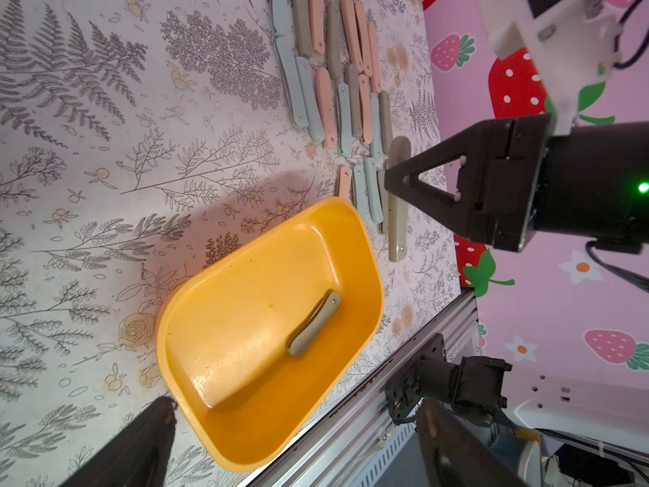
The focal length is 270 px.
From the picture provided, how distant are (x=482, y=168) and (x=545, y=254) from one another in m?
0.57

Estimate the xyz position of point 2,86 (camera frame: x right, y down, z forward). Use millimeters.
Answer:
(-221, -101, 172)

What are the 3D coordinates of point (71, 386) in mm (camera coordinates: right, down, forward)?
(-189, 100, 185)

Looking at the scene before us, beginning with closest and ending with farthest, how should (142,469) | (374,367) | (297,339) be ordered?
(142,469) < (297,339) < (374,367)

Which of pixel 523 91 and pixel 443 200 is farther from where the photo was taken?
pixel 523 91

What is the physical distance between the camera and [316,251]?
0.36 meters

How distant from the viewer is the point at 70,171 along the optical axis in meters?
0.19

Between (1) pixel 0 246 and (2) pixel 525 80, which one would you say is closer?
(1) pixel 0 246

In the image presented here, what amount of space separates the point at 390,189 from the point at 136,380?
257 millimetres

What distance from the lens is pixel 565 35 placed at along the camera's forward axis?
150 millimetres

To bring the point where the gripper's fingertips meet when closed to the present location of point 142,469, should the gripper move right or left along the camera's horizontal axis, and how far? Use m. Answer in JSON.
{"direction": "left", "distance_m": 0.041}

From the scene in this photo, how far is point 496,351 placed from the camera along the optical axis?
0.71 meters

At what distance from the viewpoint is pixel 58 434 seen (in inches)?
6.98

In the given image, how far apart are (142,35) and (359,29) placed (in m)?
0.33

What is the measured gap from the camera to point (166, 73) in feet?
0.80

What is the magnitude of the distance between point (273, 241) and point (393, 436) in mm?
367

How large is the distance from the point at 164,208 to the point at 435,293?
1.718 ft

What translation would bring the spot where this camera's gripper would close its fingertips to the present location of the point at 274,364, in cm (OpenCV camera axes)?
(-5.0, 7.6, 21.1)

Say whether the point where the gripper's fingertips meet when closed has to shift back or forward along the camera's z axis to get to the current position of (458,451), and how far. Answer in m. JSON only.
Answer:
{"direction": "back", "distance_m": 0.020}

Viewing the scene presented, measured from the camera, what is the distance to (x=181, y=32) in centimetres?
25.7

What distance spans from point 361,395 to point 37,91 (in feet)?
1.53

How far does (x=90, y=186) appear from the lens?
0.658 feet

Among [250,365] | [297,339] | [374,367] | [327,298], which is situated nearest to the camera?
[250,365]

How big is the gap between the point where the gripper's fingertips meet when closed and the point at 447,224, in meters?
0.15

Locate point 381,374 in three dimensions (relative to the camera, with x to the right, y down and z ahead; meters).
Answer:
(0.089, 0.197, 0.439)

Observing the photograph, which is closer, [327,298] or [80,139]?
[80,139]

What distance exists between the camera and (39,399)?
17.2 centimetres
